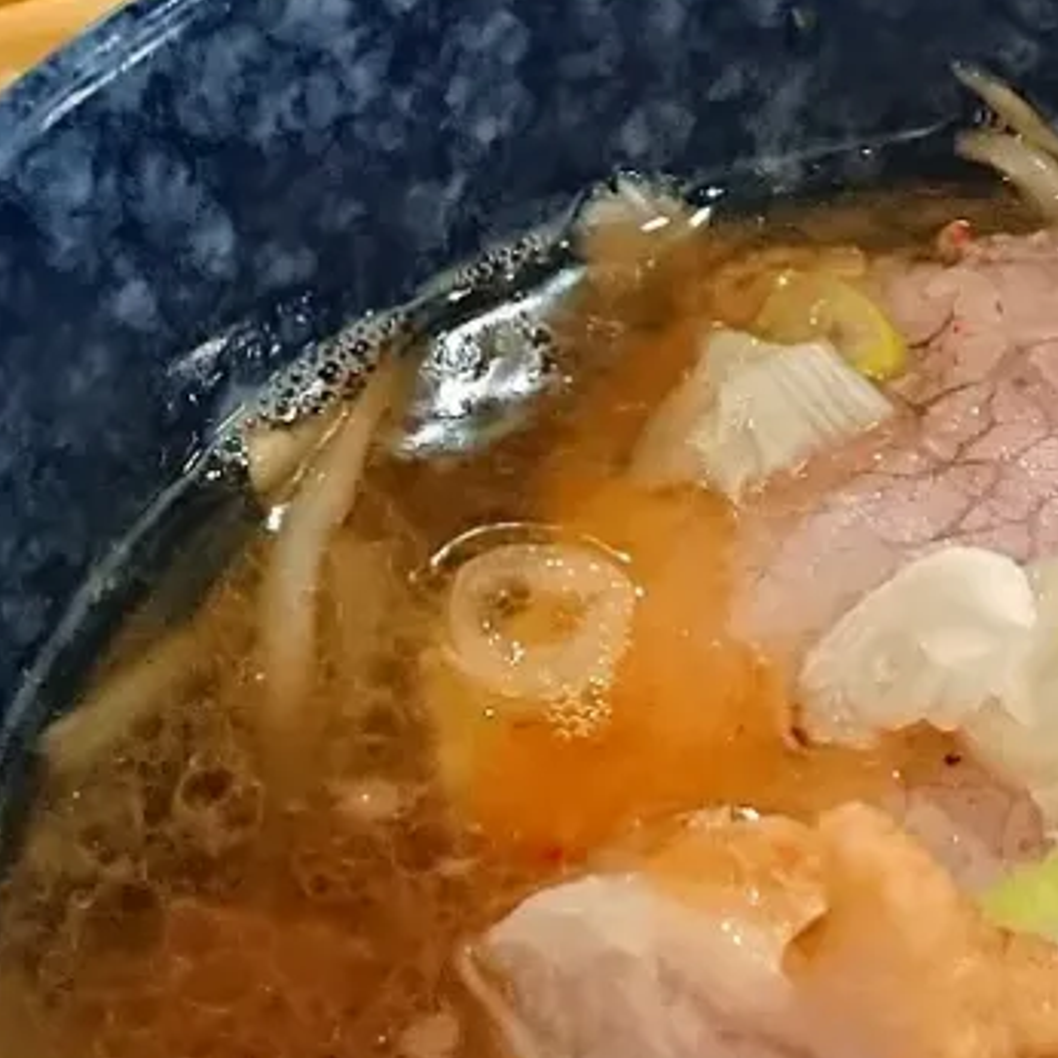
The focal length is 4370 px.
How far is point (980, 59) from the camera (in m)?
0.338
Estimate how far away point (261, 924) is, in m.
0.305
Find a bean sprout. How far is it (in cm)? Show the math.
Position in the image: (310, 558)
Edges: (267, 753), (380, 368)
Apparent size = sqrt((380 - 267)**2 + (753 - 368)**2) = 401 px
True size ~ 3.0 cm
Distance from the camera = focal length * true size / apparent size = 4370 * 3.0 / 401 = 32.7 cm
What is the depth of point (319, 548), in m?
0.324
